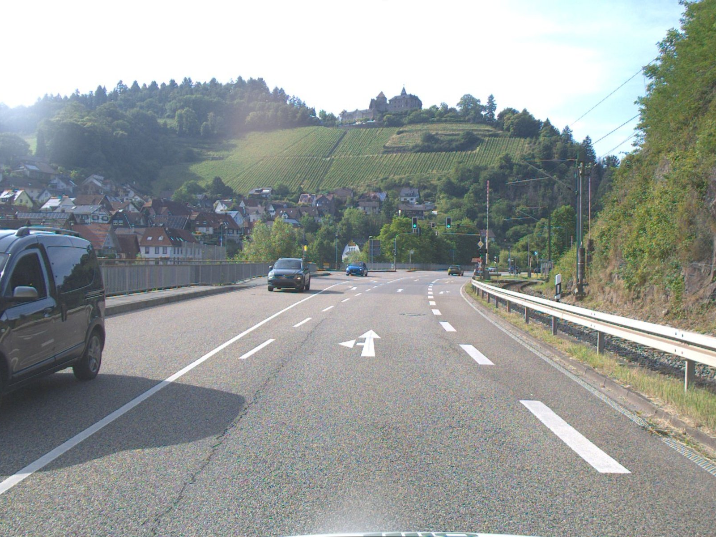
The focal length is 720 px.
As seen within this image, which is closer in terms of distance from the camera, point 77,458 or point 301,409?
point 77,458

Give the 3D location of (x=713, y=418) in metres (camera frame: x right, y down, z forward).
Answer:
(3.36, 1.35, 6.72)

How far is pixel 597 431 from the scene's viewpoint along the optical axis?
6.93m

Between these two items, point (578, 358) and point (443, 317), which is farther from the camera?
point (443, 317)

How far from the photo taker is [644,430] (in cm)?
697

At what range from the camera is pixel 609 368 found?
1050 cm

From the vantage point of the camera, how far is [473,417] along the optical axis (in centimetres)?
751

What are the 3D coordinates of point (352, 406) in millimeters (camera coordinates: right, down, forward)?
(-60, 1448, 7985)

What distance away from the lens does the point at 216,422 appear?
708cm

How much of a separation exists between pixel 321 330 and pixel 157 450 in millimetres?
11092

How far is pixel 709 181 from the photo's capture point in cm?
2361

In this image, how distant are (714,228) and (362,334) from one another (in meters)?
13.9

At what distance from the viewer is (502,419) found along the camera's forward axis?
7.37m

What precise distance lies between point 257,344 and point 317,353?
171 cm

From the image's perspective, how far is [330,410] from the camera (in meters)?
7.83

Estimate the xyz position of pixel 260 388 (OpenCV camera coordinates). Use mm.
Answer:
(-1201, 1408, 8963)

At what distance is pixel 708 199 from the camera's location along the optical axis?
2391 centimetres

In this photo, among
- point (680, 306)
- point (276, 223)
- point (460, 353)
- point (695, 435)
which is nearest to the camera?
point (695, 435)

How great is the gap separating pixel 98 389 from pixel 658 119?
3292cm

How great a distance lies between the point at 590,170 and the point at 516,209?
3163cm

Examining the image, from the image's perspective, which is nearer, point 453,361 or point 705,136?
point 453,361

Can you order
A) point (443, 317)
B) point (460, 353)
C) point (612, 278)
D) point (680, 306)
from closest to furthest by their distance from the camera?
point (460, 353) < point (443, 317) < point (680, 306) < point (612, 278)

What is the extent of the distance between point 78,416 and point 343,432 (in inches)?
106
